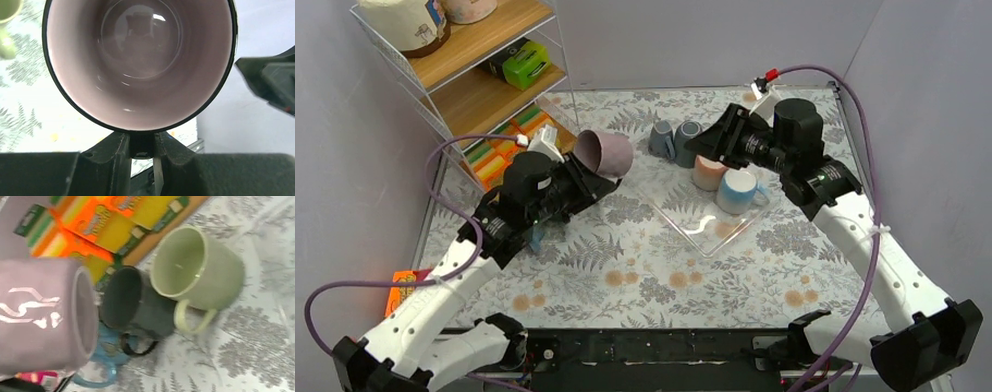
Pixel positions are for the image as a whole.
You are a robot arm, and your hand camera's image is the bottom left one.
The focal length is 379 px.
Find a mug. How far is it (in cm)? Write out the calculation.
Pixel: (19, 313)
Edges: (17, 259), (23, 370)
Size in the image = sqrt((23 - 17)^2 + (370 - 259)^2) = 111 px
Real size: about 7.9 cm
Distance = focal length * real size / size in the image = 379 * 7.9 / 111 = 27.0 cm
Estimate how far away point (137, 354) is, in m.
0.51
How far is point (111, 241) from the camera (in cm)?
60.3
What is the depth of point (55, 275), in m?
0.25
